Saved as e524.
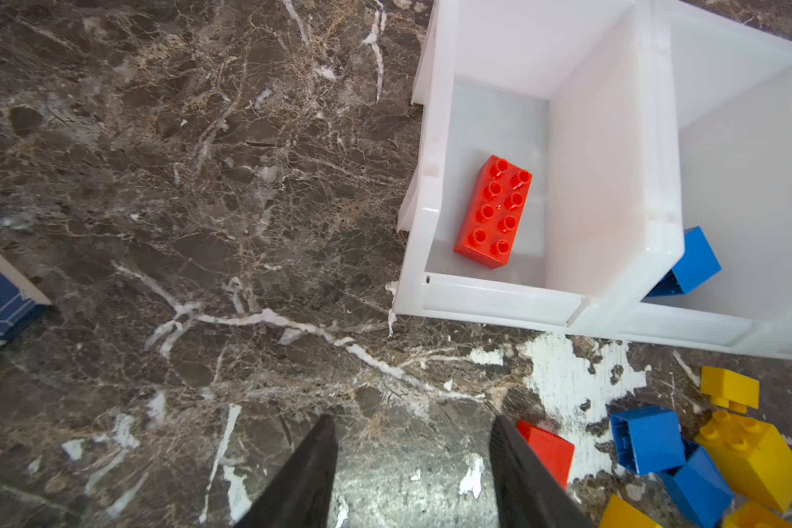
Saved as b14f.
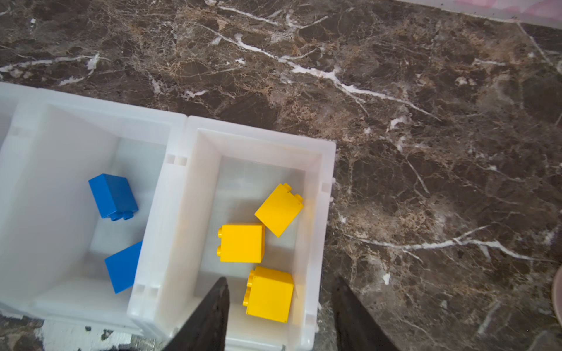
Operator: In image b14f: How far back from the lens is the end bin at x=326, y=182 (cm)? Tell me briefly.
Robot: The end bin at x=326, y=182 sits 15.3 centimeters from the camera.
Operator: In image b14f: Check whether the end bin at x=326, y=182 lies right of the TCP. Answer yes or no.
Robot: yes
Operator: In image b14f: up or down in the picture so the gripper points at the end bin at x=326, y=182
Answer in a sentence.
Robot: Aiming the end effector at the end bin at x=326, y=182 requires, in the camera image, a move up.
